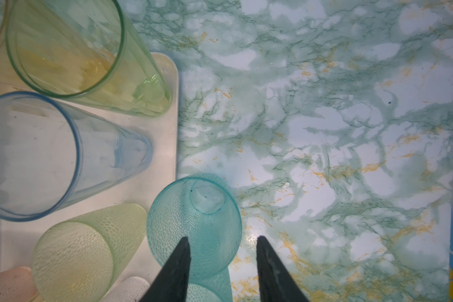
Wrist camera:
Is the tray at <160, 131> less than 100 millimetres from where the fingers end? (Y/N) N
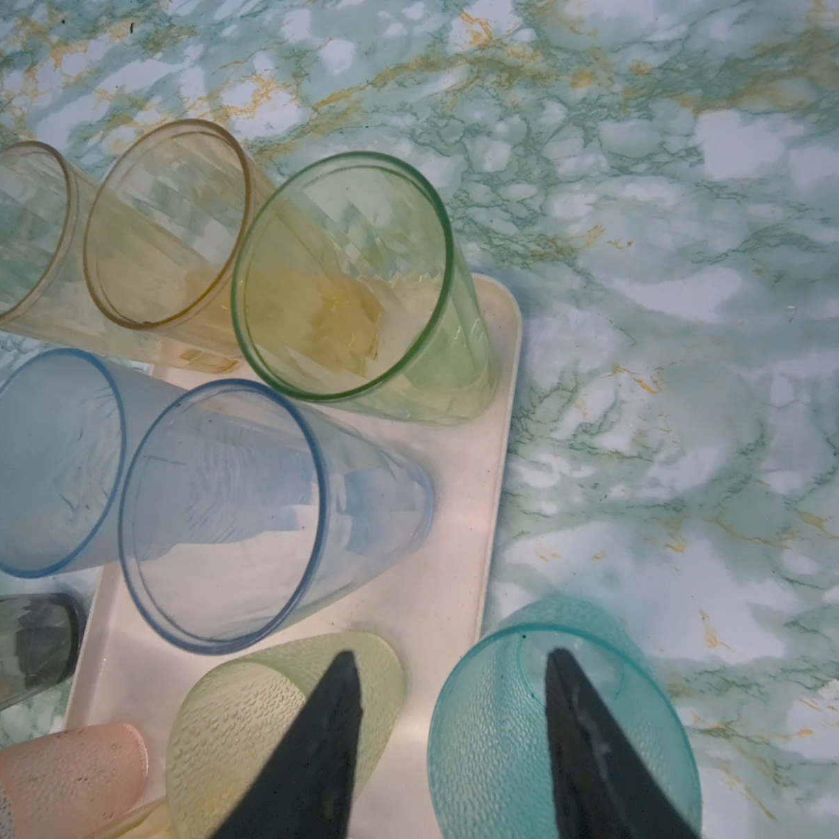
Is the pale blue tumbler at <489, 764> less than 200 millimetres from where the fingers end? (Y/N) Y
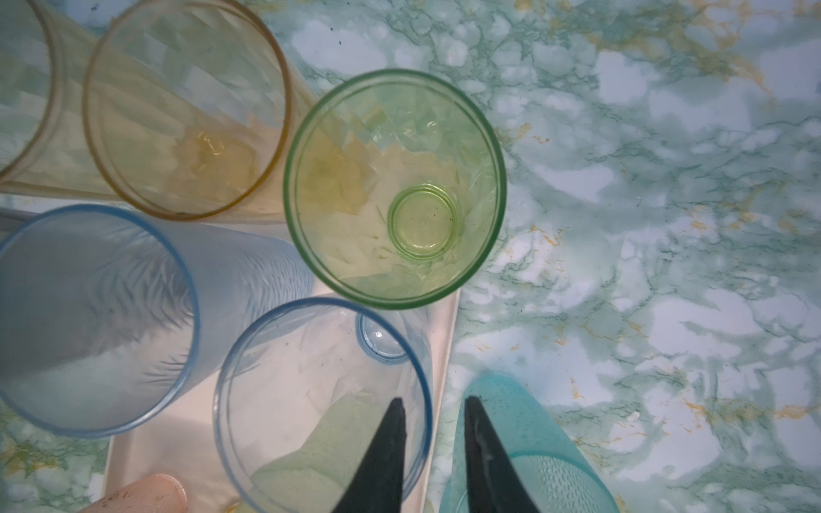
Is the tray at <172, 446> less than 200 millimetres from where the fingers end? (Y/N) N
